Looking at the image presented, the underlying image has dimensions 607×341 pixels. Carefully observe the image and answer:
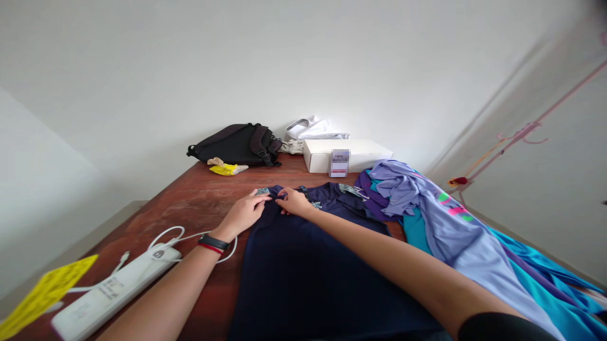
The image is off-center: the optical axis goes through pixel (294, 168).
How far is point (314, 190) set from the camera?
1.731ft

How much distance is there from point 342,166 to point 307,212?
31.8 centimetres

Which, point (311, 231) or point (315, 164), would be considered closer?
point (311, 231)

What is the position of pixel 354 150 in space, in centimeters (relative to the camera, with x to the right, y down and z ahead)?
(25.2, -9.8, 61.1)

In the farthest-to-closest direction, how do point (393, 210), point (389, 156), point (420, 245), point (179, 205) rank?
point (389, 156) > point (179, 205) > point (393, 210) > point (420, 245)

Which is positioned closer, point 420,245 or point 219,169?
point 420,245

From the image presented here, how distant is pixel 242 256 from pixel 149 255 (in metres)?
0.185

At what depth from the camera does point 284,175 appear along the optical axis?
63.0cm

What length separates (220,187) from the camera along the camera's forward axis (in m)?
0.557

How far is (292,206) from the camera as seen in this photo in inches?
14.52

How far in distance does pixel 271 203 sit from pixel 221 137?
55.4 cm

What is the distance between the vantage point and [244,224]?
33.4cm

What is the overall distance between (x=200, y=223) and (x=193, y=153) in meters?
0.462

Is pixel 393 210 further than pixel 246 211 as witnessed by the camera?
Yes

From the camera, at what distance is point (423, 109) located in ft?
3.621

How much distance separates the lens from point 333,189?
1.711 feet

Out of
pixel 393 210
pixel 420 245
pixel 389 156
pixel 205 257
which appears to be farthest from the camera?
pixel 389 156

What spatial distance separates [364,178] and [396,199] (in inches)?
5.92

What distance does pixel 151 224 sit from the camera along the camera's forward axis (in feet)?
1.332

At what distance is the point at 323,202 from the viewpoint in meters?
0.458

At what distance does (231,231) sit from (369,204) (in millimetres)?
404

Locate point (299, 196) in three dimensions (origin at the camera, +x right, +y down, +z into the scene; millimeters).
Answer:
(14, 100, 398)

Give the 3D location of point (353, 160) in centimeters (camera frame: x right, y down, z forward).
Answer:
(23.2, -3.9, 57.0)
